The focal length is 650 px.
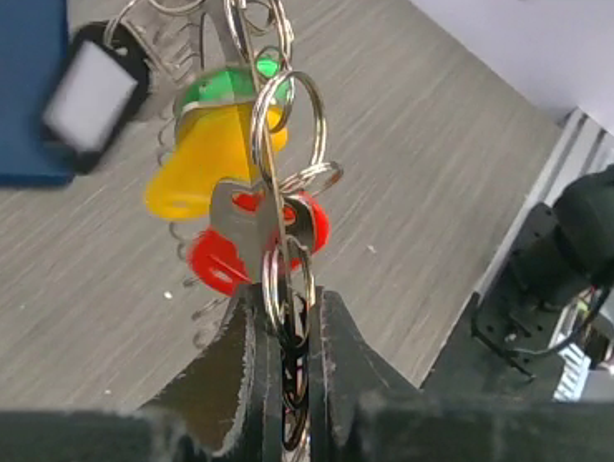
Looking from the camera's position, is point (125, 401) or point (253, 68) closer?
point (253, 68)

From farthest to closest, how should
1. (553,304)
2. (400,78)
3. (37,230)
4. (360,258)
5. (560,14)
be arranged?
(560,14) → (400,78) → (553,304) → (360,258) → (37,230)

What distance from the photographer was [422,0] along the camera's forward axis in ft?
2.595

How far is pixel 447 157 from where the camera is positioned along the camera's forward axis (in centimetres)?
66.3

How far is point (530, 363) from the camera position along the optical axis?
0.559m

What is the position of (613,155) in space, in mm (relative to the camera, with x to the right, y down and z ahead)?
(376, -93, 795)

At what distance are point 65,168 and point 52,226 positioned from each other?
4.7 cm

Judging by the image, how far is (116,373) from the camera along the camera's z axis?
417 millimetres

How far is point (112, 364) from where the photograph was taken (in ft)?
1.374

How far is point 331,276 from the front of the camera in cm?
52.5

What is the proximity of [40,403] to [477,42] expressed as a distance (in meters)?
0.643

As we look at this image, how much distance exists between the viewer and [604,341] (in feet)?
2.011

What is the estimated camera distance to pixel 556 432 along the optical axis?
3.3 centimetres

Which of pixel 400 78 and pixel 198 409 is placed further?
pixel 400 78

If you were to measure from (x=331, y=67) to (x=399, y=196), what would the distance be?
15.8cm

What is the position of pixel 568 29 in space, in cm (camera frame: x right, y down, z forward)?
(30.4, -23.5, 75.0)

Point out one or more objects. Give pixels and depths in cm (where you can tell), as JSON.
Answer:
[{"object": "black tag", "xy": [87, 112]}, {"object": "red key", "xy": [226, 261], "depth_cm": 15.8}, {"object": "green key", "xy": [226, 85], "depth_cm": 14.8}, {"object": "orange key", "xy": [209, 173], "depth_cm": 15.5}]

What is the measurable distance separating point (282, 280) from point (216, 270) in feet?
0.102
